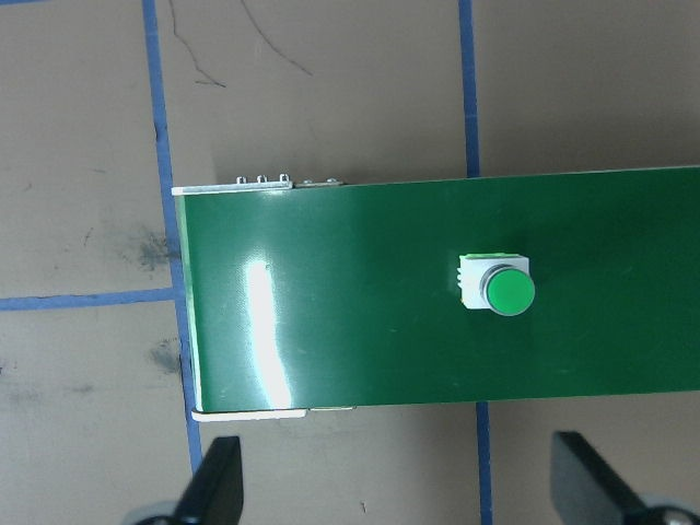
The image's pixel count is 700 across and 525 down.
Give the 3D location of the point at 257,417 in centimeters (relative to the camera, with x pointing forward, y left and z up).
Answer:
(35.1, 6.8, -11.0)

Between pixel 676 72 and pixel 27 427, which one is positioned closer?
pixel 676 72

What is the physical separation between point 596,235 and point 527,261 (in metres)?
0.07

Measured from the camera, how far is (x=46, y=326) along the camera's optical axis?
16.53 inches

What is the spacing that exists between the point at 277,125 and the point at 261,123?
0.01 m

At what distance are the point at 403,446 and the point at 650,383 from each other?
0.19m

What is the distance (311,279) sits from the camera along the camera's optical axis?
34.2 cm

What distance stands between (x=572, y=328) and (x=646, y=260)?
0.07 meters

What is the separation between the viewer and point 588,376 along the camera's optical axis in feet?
1.12

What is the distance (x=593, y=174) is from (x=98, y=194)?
0.37 m

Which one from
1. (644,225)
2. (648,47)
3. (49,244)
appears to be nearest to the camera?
(644,225)

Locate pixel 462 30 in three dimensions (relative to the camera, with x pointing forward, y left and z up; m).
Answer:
(0.387, -0.081, 0.176)

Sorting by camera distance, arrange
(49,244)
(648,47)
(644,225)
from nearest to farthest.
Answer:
(644,225), (648,47), (49,244)

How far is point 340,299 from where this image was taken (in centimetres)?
34.3

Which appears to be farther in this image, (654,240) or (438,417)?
(438,417)

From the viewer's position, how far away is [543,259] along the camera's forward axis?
0.34 metres

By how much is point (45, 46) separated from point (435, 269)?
350 mm

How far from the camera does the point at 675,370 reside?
340 millimetres

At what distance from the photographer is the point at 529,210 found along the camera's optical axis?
13.13 inches

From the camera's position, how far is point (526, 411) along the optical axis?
417 mm

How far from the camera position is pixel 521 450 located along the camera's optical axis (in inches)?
16.58

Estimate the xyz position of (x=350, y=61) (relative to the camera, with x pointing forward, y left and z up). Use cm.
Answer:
(39.1, 0.4, 15.3)
